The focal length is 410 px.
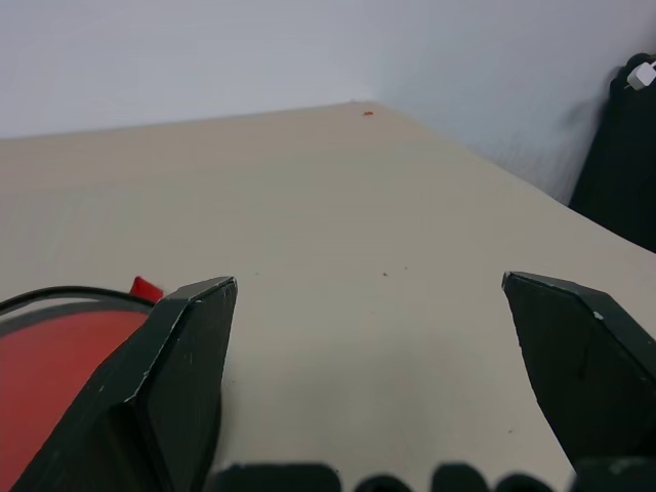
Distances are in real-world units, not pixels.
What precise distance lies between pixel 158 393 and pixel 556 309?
0.076 m

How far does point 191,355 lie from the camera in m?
0.073

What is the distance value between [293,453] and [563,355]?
0.472 feet

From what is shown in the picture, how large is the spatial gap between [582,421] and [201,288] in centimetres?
7.8

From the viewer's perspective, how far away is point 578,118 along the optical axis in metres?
0.935

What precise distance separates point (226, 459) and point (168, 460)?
0.453 ft

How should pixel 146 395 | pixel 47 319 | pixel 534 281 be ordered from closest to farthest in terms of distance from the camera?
pixel 146 395, pixel 534 281, pixel 47 319

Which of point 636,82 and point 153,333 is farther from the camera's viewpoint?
point 636,82

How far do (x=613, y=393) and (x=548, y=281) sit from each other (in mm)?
28

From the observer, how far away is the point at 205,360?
0.080m

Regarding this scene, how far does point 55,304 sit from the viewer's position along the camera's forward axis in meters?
0.250

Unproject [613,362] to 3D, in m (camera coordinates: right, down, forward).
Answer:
(0.048, 0.019, 0.066)

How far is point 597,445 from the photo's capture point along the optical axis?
0.069 metres

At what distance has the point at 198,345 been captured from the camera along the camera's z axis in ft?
0.251

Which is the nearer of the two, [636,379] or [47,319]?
[636,379]

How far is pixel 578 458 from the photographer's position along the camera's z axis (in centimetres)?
7.4

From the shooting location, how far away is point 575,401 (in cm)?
7.5

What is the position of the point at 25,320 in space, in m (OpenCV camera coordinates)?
(-0.177, 0.044, 0.237)

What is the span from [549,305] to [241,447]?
160 millimetres

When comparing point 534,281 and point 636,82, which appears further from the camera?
point 636,82

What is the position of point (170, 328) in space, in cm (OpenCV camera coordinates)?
(-2.6, 1.4, 6.9)

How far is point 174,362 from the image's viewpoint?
66 millimetres

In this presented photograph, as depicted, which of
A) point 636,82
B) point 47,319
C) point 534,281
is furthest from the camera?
point 636,82
